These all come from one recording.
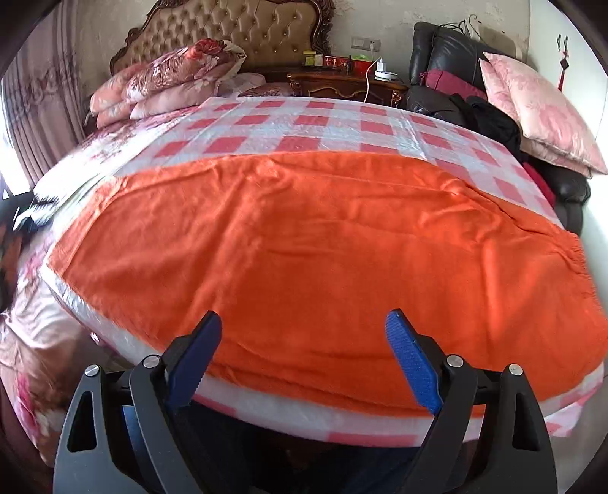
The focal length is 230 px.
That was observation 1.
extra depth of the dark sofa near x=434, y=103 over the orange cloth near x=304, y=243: 392 millimeters
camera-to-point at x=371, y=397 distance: 112 millimeters
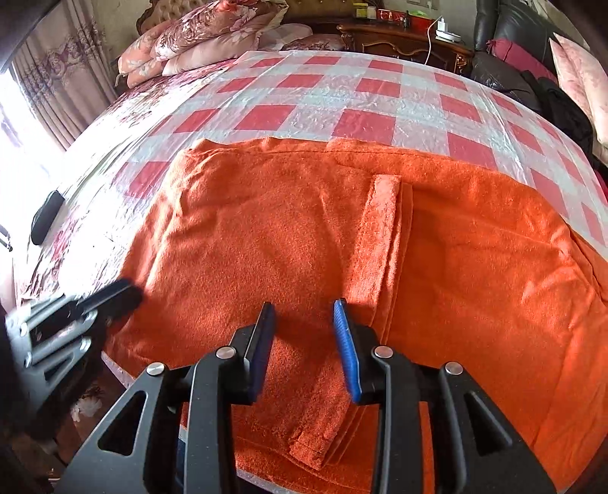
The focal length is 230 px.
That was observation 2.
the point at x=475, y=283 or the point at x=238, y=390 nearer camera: The point at x=238, y=390
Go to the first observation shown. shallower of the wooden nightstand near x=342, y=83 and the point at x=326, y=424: The point at x=326, y=424
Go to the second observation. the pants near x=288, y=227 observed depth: 150 millimeters
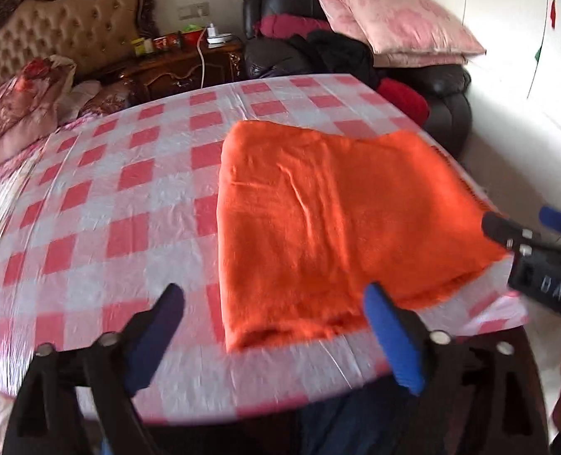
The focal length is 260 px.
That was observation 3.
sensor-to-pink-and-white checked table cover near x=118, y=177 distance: 333 millimeters
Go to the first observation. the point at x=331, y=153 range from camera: 236 millimeters
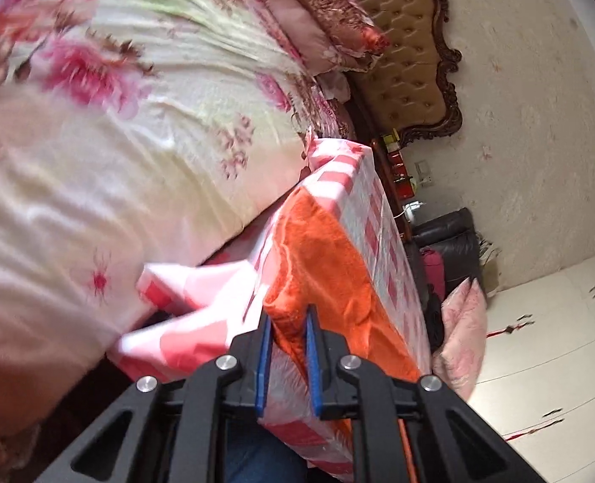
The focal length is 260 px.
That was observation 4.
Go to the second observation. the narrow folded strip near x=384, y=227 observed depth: 134 millimeters
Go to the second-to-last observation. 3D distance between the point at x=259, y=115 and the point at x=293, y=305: 346 millimeters
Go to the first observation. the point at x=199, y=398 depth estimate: 117 millimeters
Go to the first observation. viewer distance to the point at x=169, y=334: 136 millimeters
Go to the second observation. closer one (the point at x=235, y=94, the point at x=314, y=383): The point at x=314, y=383
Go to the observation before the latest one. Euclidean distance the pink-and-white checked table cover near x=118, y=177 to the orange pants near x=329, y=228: 319 millimeters
